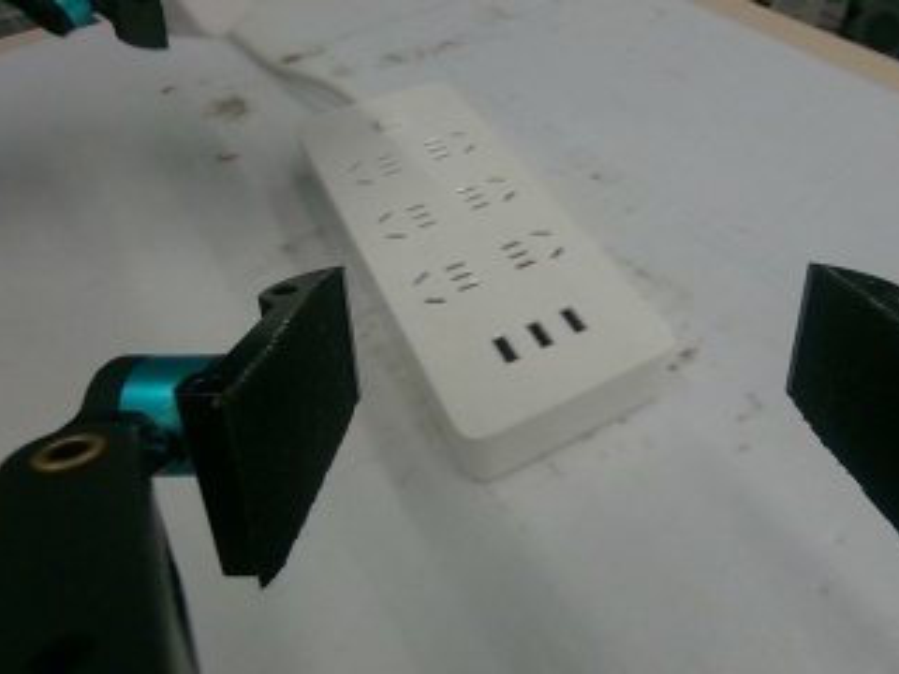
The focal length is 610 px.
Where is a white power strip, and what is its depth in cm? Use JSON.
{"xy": [535, 335], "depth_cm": 22.1}
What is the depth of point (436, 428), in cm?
23.1
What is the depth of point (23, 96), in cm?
39.1
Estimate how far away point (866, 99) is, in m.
0.376
